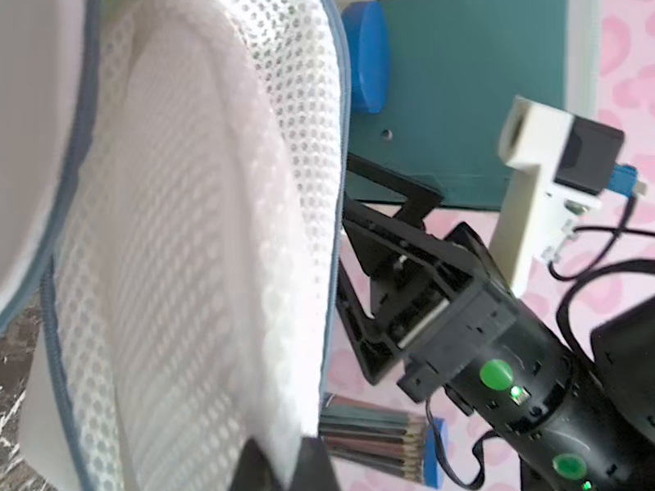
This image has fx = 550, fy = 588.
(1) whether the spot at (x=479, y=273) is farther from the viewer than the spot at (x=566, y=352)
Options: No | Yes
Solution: No
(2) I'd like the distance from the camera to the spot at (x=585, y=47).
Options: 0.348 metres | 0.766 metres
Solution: 0.348 metres
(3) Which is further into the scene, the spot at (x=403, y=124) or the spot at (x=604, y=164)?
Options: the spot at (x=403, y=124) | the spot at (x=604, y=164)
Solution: the spot at (x=403, y=124)
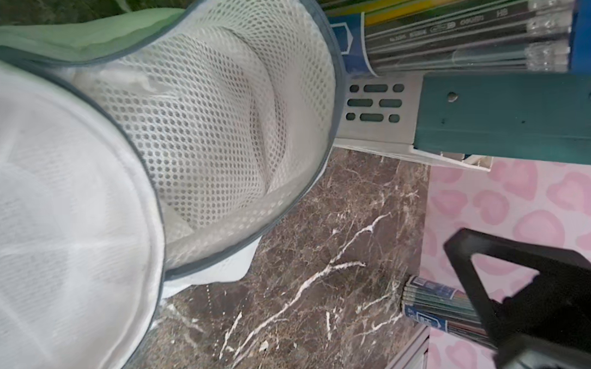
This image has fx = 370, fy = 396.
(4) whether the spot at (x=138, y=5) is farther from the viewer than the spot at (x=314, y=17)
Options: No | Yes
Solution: Yes
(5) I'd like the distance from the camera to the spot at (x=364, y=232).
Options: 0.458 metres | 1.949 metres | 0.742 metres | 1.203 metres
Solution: 0.458 metres
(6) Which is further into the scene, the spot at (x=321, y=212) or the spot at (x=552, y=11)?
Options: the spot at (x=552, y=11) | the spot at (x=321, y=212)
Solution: the spot at (x=321, y=212)
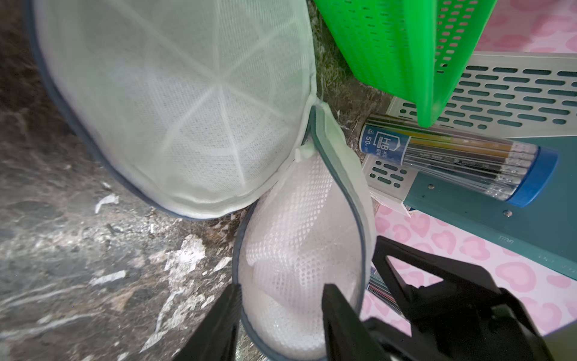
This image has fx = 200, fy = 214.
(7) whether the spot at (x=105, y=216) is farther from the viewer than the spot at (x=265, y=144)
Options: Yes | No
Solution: No
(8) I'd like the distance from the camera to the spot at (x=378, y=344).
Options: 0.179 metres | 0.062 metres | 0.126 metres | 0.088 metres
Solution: 0.062 metres
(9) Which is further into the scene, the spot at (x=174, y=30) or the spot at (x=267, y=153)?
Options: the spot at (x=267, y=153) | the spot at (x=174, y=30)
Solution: the spot at (x=267, y=153)
